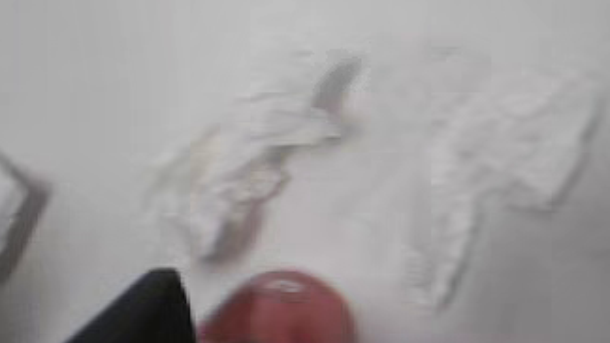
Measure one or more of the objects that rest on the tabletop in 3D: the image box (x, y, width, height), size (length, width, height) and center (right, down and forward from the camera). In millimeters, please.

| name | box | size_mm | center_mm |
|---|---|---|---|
| crumpled white tissue | [405, 70, 199, 237] | [98, 45, 34] | [63, 3, 316] |
| crumpled white tissue | [147, 51, 209, 209] | [95, 36, 21] | [-19, -8, 335] |

